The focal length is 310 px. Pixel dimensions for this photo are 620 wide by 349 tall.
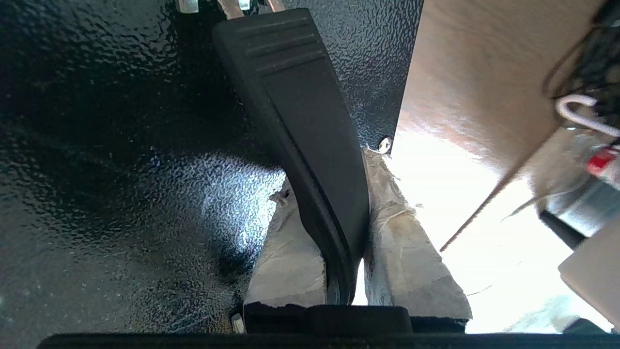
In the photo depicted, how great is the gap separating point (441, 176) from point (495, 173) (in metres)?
0.163

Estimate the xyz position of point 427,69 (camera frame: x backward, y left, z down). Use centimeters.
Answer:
(-48.7, -18.3, -16.8)

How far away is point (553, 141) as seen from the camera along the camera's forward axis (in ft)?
2.351

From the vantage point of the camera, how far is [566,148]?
0.739m

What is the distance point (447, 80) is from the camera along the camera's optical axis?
0.515 metres

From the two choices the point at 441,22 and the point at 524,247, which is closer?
the point at 441,22

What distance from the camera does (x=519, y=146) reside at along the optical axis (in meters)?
0.684

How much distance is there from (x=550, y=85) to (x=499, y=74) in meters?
0.153

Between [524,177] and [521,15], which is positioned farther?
[524,177]

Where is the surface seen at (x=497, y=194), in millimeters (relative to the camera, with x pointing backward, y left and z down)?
(-756, -457, 45)

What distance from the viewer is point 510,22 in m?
0.496

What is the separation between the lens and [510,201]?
797mm

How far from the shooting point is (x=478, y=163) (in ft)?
2.177

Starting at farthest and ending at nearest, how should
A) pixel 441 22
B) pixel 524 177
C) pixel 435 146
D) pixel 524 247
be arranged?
pixel 524 247 > pixel 524 177 > pixel 435 146 > pixel 441 22

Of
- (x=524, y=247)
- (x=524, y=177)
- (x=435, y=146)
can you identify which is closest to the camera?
(x=435, y=146)

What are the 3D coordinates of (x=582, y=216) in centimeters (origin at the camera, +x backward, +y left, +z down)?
(-96.6, -85.5, 12.8)

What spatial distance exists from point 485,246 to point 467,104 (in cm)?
51.0

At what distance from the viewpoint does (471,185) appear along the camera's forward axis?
27.50 inches

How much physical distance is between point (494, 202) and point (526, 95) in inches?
11.08

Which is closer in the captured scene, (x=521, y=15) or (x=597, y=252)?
(x=521, y=15)

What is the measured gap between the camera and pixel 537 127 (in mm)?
670

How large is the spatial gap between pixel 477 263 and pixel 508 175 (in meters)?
0.334

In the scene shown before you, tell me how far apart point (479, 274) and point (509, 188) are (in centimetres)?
35.2
